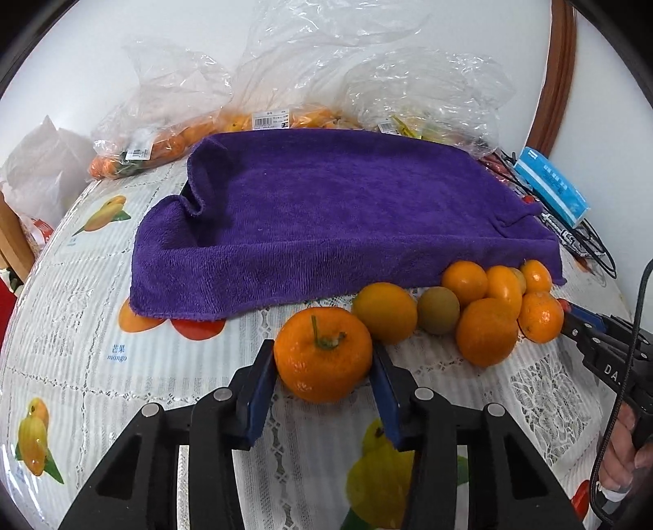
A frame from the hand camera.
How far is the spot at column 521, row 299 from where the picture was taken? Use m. Approximately 0.137 meters
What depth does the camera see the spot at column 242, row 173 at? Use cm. Approximately 23.4 centimeters
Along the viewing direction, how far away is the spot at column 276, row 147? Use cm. Approximately 25.2 centimeters
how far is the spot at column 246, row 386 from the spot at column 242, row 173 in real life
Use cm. Approximately 22.5 centimeters
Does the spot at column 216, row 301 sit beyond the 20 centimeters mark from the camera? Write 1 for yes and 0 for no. 0
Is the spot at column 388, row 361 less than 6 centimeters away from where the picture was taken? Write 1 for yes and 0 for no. 0
